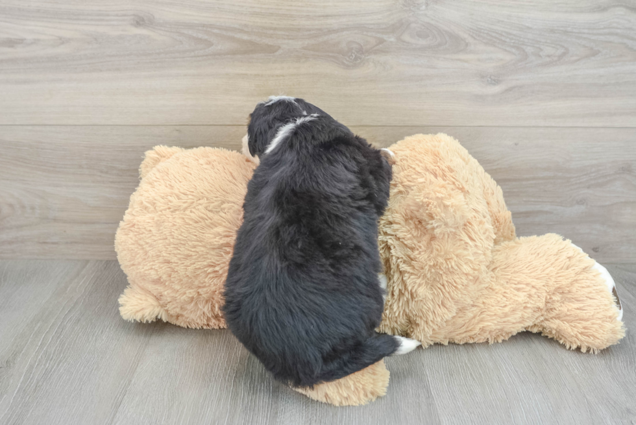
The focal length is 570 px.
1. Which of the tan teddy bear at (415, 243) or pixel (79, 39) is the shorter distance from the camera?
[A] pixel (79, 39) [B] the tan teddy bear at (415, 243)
B
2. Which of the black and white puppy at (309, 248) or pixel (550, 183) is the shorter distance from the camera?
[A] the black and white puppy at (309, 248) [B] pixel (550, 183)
A
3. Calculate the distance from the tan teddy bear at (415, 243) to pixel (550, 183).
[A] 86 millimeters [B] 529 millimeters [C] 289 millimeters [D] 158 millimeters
C
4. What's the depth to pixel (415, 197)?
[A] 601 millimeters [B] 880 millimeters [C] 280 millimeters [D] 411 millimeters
A
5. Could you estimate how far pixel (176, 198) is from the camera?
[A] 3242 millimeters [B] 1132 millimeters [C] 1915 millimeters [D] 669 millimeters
D
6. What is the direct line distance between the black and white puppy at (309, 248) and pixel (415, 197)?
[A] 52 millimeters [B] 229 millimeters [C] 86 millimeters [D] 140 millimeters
D
